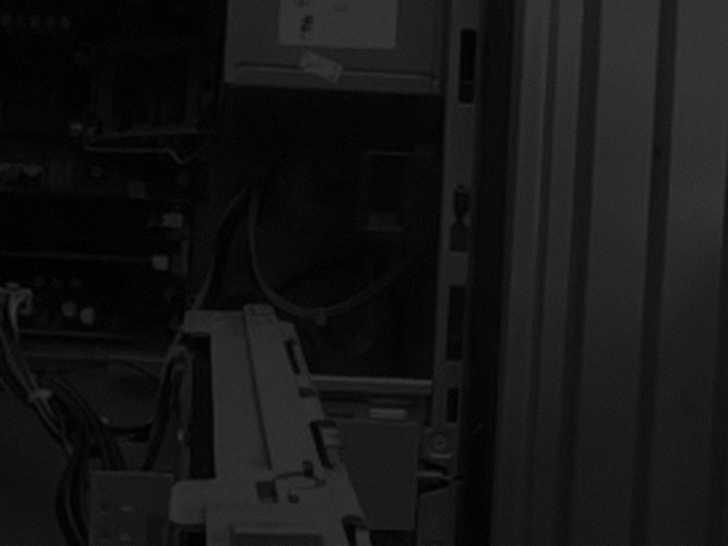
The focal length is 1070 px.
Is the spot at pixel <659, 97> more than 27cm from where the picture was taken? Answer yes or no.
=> yes
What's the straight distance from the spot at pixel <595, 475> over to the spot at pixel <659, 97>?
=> about 19.9cm
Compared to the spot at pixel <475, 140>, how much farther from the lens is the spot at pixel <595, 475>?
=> about 17.8cm
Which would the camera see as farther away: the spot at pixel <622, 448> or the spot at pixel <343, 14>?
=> the spot at pixel <622, 448>
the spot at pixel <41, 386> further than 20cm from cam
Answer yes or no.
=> yes
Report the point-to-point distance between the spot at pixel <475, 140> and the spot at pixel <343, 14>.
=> about 6.6cm
